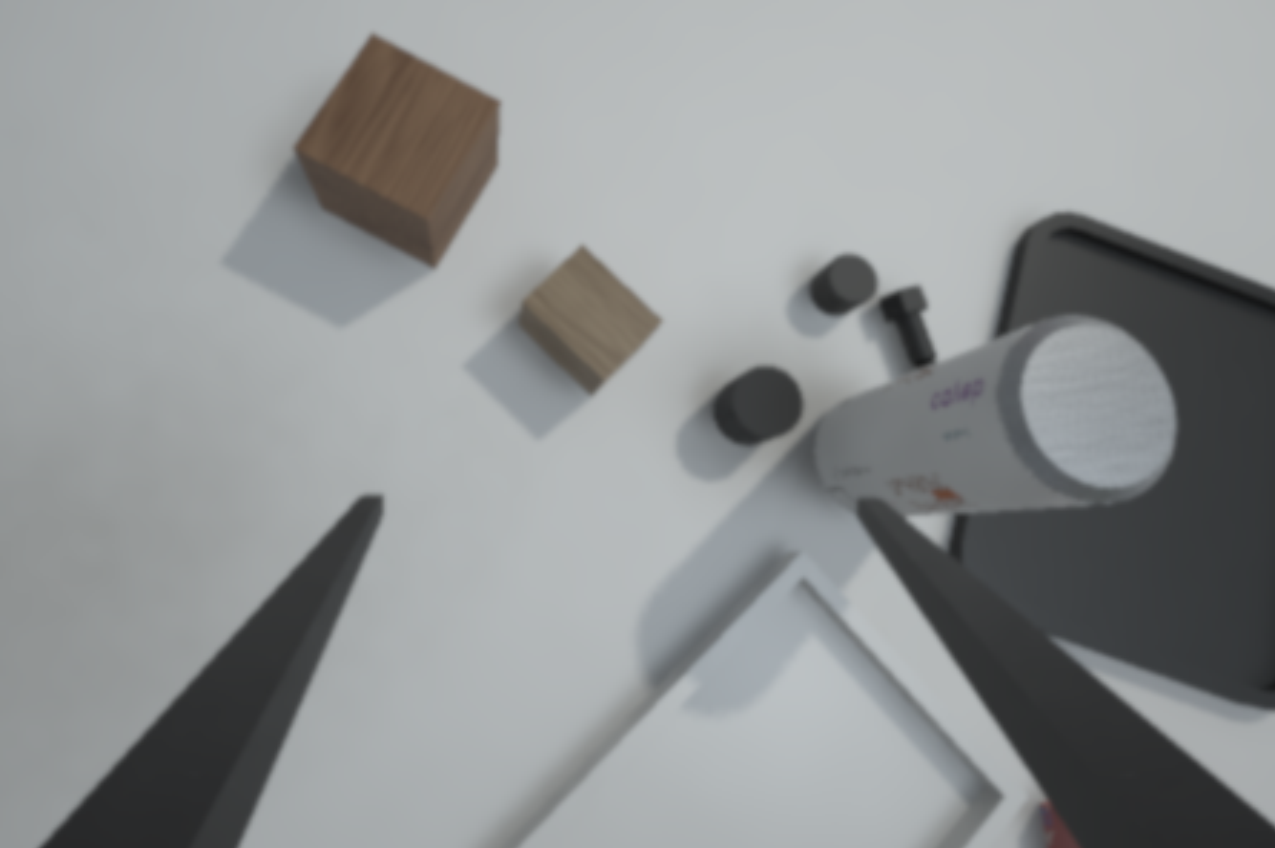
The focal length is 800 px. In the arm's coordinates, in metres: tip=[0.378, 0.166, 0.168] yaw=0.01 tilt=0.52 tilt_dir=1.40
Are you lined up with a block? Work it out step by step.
Block: pixel (588, 319)
Where the gripper would land: (541, 526)
Error right in the picture ≈ 0.015 m
Error up in the picture ≈ 0.078 m
Picture right, in the arm's axes = (cos(yaw), sin(yaw)) = (cos(0.01), sin(0.01)) = (1.000, 0.010)
Picture up, in the arm's axes = (-sin(yaw), cos(yaw)) = (-0.010, 1.000)
Move = error right × picture right + error up × picture up = 0.015 × (1.000, 0.010) + 0.078 × (-0.010, 1.000) = (0.014, 0.078) m
Goal = tip + move = (0.378, 0.166) + (0.014, 0.078) = (0.392, 0.244) m
Distance to move = √(0.014² + 0.078²) = 0.079 m
Lined up (within 0.02 m)? 0.079 ≥ 0.02, so no
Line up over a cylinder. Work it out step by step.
Cylinder: pixel (843, 285)
Where the gripper would land: (541, 526)
Error right in the picture ≈ 0.127 m
Error up in the picture ≈ 0.102 m
Picture right, in the arm's axes = (cos(yaw), sin(yaw)) = (cos(0.01), sin(0.01)) = (1.000, 0.010)
Picture up, in the arm's axes = (-sin(yaw), cos(yaw)) = (-0.010, 1.000)
Move = error right × picture right + error up × picture up = 0.127 × (1.000, 0.010) + 0.102 × (-0.010, 1.000) = (0.126, 0.103) m
Goal = tip + move = (0.378, 0.166) + (0.126, 0.103) = (0.504, 0.269) m
Distance to move = √(0.126² + 0.103²) = 0.163 m
Lined up to begin with (within 0.02 m)? 0.163 ≥ 0.02, so no
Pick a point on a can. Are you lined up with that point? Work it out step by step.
Can: pixel (1007, 425)
Where the gripper would land: (541, 526)
Error right in the picture ≈ 0.117 m
Error up in the picture ≈ 0.025 m
Picture right, in the arm's axes = (cos(yaw), sin(yaw)) = (cos(0.01), sin(0.01)) = (1.000, 0.010)
Picture up, in the arm's axes = (-sin(yaw), cos(yaw)) = (-0.010, 1.000)
Move = error right × picture right + error up × picture up = 0.117 × (1.000, 0.010) + 0.025 × (-0.010, 1.000) = (0.117, 0.026) m
Goal = tip + move = (0.378, 0.166) + (0.117, 0.026) = (0.495, 0.192) m
Distance to move = √(0.117² + 0.026²) = 0.120 m
Lined up (within 0.02 m)? 0.120 ≥ 0.02, so no
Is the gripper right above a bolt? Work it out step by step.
Bolt: pixel (909, 325)
Where the gripper would land: (541, 526)
Error right in the picture ≈ 0.159 m
Error up in the picture ≈ 0.086 m
Picture right, in the arm's axes = (cos(yaw), sin(yaw)) = (cos(0.01), sin(0.01)) = (1.000, 0.010)
Picture up, in the arm's axes = (-sin(yaw), cos(yaw)) = (-0.010, 1.000)
Move = error right × picture right + error up × picture up = 0.159 × (1.000, 0.010) + 0.086 × (-0.010, 1.000) = (0.158, 0.088) m
Goal = tip + move = (0.378, 0.166) + (0.158, 0.088) = (0.536, 0.254) m
Distance to move = √(0.158² + 0.088²) = 0.181 m
Lined up (within 0.02 m)? 0.181 ≥ 0.02, so no
